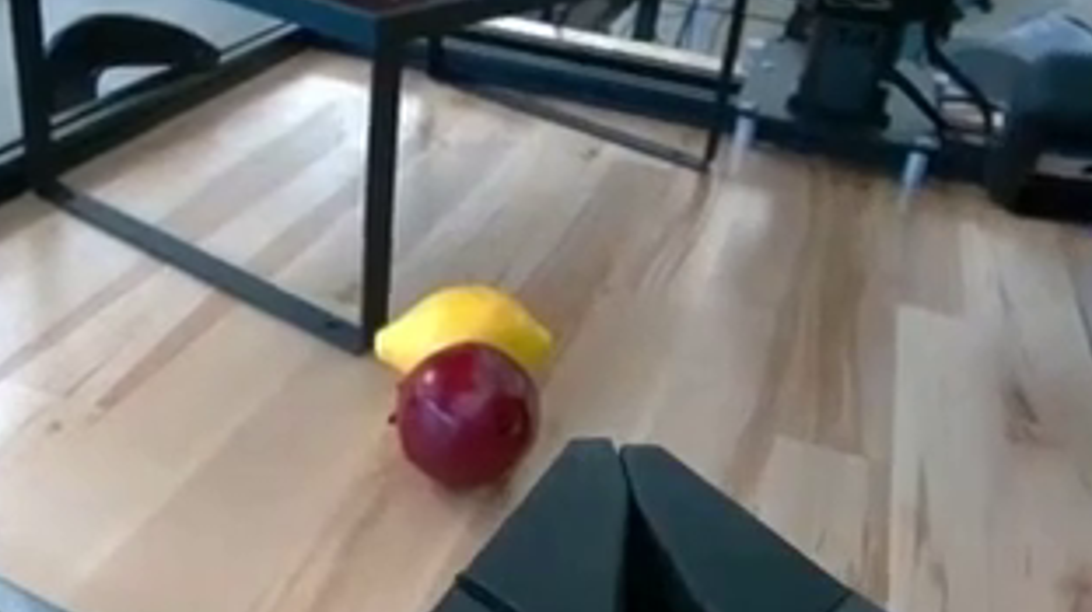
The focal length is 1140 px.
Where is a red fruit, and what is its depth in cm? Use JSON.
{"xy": [467, 414], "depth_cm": 36.6}
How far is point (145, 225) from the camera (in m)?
0.533
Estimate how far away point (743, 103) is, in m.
0.758
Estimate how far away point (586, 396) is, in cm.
44.8
